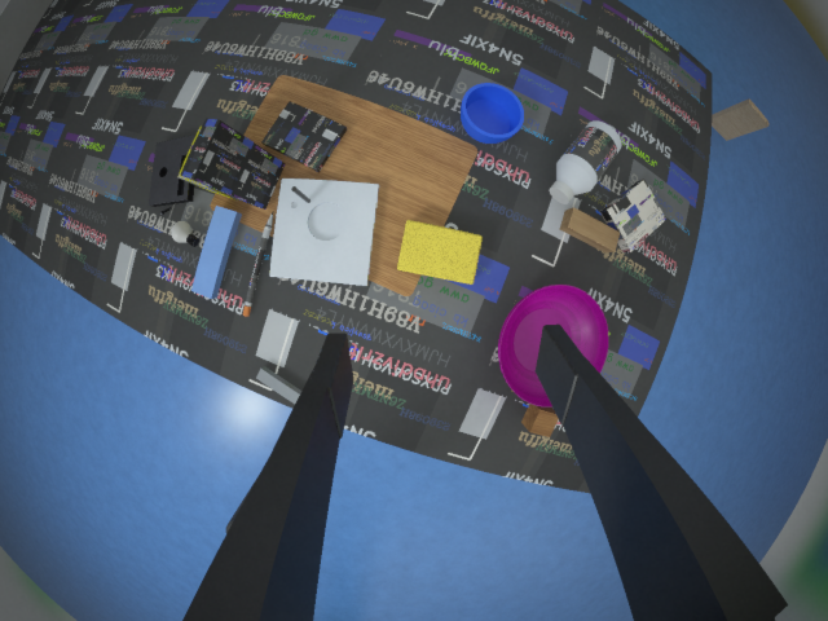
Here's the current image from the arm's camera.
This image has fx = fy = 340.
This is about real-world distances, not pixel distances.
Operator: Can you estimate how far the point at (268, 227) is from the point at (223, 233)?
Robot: Approximately 0.063 metres.
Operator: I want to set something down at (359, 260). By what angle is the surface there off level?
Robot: Approximately 0°.
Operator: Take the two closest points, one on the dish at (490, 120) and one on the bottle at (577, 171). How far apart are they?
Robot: Approximately 0.065 metres.
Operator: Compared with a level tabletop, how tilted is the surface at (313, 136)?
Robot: Approximately 0°.
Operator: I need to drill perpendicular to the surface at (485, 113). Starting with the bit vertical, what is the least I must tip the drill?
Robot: Approximately 0°.
